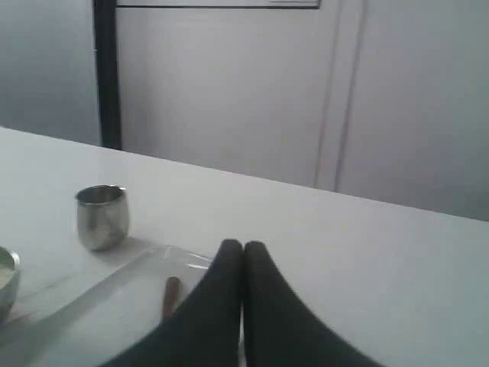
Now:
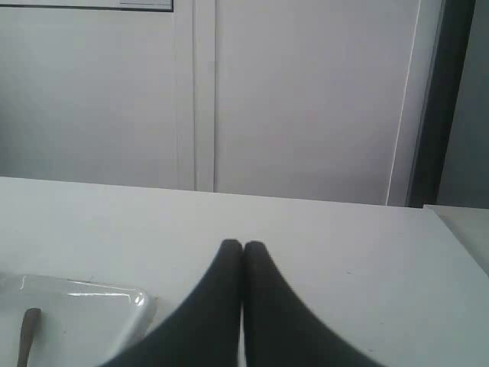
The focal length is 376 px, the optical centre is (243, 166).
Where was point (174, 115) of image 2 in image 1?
[305, 112]
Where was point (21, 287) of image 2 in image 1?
[164, 256]
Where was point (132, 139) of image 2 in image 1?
[262, 133]
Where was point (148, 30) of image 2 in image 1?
[291, 27]
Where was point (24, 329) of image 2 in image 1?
[166, 294]
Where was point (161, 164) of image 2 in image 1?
[286, 160]
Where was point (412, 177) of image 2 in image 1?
out of view
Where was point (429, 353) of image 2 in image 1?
out of view
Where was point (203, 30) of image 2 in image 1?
[347, 26]
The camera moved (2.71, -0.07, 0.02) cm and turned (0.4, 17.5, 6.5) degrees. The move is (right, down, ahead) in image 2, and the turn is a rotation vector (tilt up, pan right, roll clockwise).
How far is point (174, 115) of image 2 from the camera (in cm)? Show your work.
Same point in image 1: (305, 112)
Lens distortion: small
Corrected for the turn = (305, 112) rotated by (-0.4, -17.5, -6.5) degrees = (183, 115)
Shift in x = 183 - 174 = 9 px, too small to triangulate
Depth by eye ≈ 108.3 cm
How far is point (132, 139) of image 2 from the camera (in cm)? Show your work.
Same point in image 1: (262, 133)
Lens distortion: small
Corrected for the turn = (262, 133) rotated by (-0.4, -17.5, -6.5) degrees = (141, 139)
Shift in x = 141 - 132 = 9 px, too small to triangulate
Depth by eye ≈ 112.8 cm
